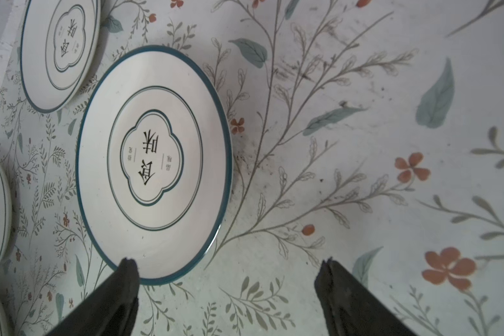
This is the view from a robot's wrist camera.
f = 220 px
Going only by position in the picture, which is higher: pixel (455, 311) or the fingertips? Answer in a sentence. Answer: The fingertips are higher in the picture.
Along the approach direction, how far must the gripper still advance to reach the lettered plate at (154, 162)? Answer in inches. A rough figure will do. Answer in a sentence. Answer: The gripper's remaining advance to be level with the lettered plate at (154, 162) is 4 in.
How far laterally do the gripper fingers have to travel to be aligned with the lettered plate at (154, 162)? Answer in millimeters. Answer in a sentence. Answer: Seen from the wrist camera, the lettered plate at (154, 162) is offset from the fingertips by 67 mm left.
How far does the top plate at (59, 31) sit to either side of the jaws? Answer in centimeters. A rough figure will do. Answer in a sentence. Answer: Compared with the fingertips, the top plate at (59, 31) sits off to the side by 22 cm left.
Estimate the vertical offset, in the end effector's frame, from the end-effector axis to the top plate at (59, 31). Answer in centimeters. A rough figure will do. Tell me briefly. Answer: Move the gripper 9 cm up.
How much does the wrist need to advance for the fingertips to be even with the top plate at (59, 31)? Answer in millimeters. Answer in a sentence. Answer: The forward offset of the top plate at (59, 31) from the gripper's fingertips along the tool axis is 249 mm.
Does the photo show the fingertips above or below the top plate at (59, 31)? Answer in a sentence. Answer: In the photo, the fingertips are below the top plate at (59, 31).
